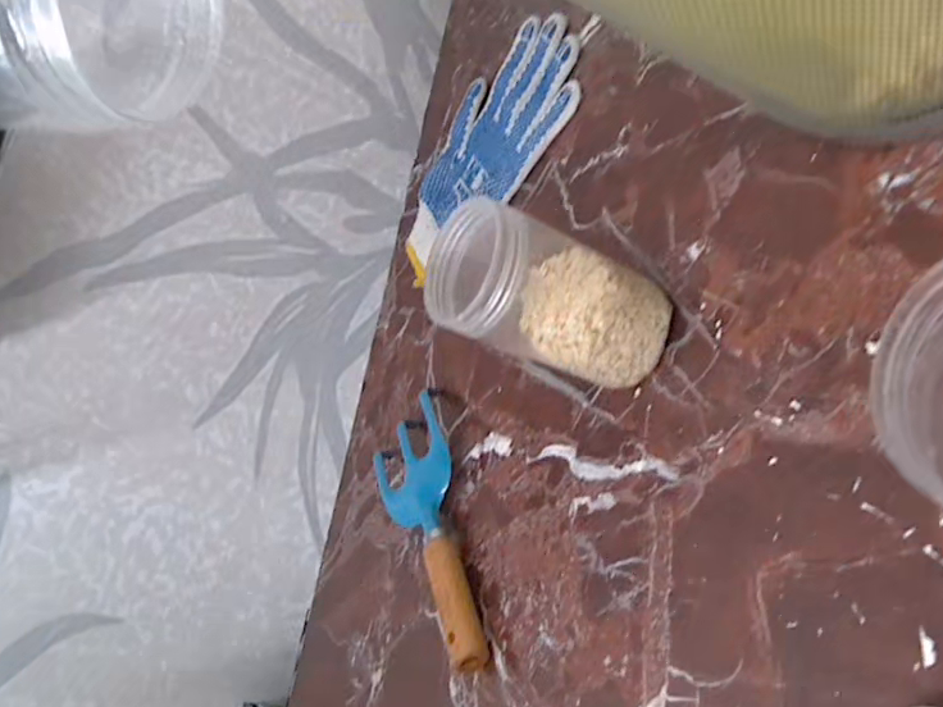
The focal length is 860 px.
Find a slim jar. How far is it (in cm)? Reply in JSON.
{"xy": [522, 288], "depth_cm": 41.4}
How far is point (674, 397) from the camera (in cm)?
45.5
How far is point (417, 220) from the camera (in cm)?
77.8
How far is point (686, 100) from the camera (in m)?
0.513
